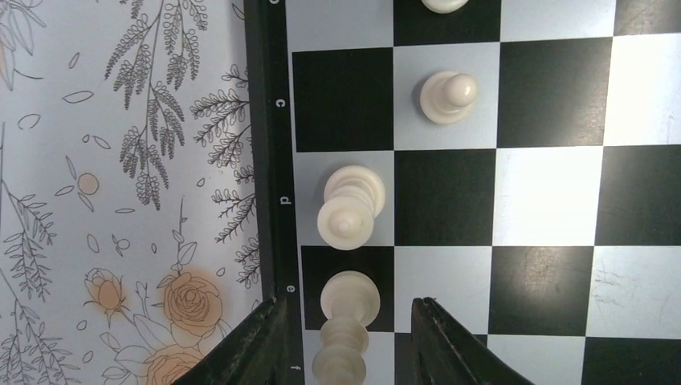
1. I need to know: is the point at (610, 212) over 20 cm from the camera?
No.
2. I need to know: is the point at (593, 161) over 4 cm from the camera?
Yes.
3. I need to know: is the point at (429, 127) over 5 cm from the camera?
Yes.
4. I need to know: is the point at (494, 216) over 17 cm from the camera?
No.
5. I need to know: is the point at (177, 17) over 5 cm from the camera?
Yes.
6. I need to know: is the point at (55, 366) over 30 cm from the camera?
No.
